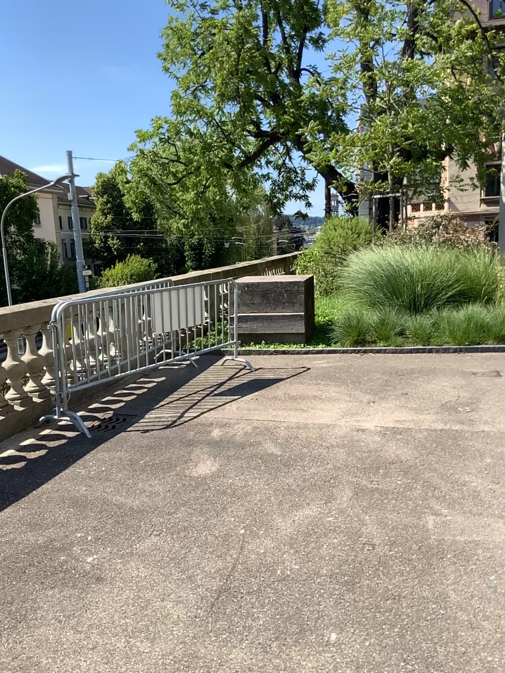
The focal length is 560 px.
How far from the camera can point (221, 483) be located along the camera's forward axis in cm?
362

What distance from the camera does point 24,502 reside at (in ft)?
11.6

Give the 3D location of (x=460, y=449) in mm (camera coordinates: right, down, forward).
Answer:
(1428, 824, 3822)

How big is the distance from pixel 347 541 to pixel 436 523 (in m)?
0.50

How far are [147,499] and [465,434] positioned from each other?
231 centimetres

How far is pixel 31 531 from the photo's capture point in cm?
316

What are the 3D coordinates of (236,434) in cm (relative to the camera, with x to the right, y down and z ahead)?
(-12, 85, 455)

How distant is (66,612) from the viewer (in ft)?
7.87

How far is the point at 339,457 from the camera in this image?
12.7 feet

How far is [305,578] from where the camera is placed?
2.54 meters

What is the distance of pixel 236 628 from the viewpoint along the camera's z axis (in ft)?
7.32

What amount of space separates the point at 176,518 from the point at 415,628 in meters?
1.49

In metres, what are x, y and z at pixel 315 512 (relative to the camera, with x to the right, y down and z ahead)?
(0.36, 1.03, 3.14)

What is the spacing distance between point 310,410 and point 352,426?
0.60 m

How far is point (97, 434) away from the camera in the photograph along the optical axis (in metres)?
4.75

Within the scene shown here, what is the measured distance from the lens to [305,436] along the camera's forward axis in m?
4.34

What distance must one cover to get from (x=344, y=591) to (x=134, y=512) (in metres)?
1.41
